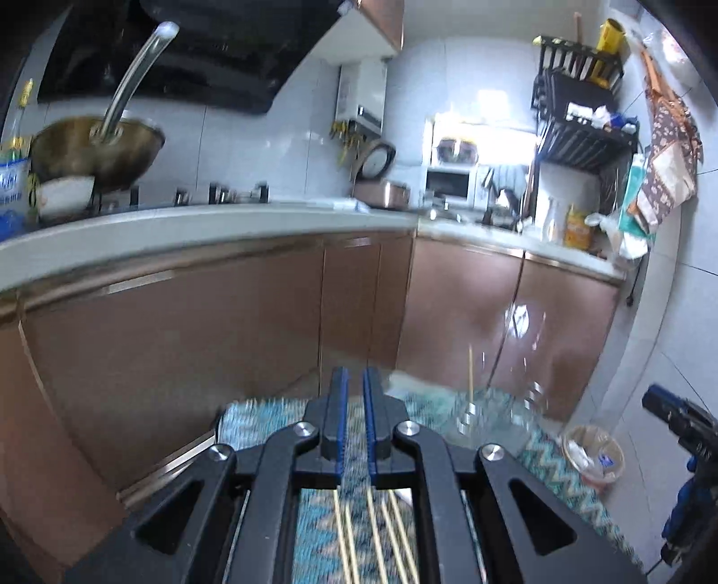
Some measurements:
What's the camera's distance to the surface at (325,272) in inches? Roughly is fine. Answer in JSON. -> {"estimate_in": 24}
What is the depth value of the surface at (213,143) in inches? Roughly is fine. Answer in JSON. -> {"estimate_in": 31}
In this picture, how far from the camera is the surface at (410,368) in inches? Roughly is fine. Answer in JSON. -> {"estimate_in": 49}
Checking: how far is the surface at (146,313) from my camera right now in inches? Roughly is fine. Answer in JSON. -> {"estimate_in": 11}
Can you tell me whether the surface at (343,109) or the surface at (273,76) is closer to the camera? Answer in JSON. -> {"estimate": "surface at (273,76)"}
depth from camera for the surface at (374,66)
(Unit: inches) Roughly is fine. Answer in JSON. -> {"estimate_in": 47}
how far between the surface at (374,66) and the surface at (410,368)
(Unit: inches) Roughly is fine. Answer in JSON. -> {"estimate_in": 68}
